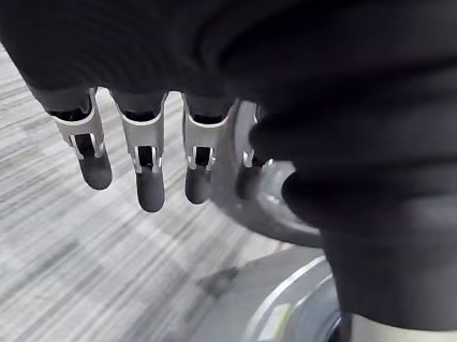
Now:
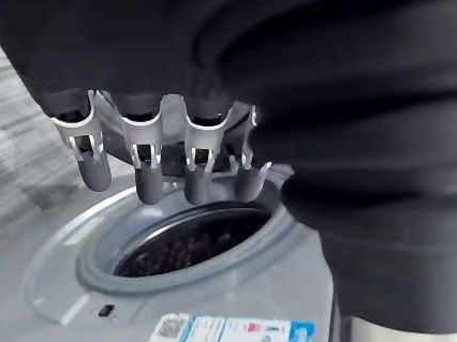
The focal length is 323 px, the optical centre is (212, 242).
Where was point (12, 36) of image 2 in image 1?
on the gripper
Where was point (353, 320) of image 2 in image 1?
on the gripper
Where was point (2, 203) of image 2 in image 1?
[185, 301]
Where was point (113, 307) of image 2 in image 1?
out of view
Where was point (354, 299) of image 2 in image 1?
on the gripper
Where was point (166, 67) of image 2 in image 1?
on the gripper
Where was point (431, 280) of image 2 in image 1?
on the gripper
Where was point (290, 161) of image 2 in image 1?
on the gripper
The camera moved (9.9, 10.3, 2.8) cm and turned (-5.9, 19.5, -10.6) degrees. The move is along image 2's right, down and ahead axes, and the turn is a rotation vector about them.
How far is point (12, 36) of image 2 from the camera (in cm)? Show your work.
In image 1: it moves with the camera, so can't triangulate
Estimated depth ≈ 7.5 cm
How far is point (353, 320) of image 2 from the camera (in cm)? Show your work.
In image 1: it moves with the camera, so can't triangulate
Estimated depth ≈ 6.7 cm
